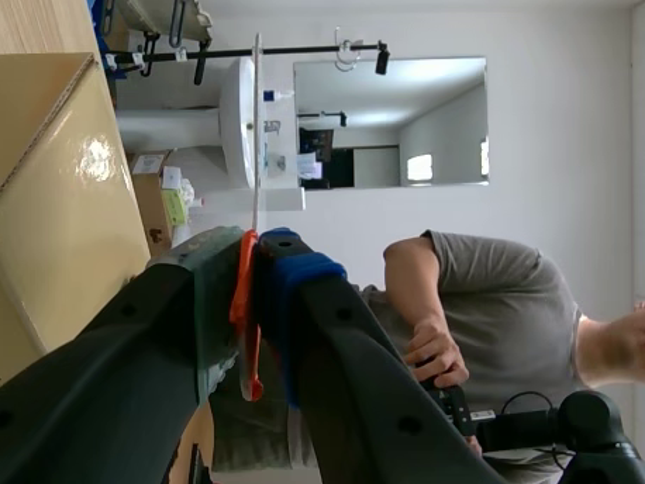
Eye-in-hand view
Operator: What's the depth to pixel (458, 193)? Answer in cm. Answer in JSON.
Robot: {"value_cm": 265}
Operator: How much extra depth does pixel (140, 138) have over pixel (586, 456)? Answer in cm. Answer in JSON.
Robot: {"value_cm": 132}
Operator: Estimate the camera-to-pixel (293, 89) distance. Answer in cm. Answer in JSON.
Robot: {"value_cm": 262}
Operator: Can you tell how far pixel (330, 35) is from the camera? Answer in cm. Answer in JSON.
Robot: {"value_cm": 255}
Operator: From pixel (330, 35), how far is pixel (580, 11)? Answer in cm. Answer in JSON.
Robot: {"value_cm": 117}
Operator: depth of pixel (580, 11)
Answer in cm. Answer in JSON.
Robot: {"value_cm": 254}
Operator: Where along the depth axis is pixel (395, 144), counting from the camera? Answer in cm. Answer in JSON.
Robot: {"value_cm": 303}
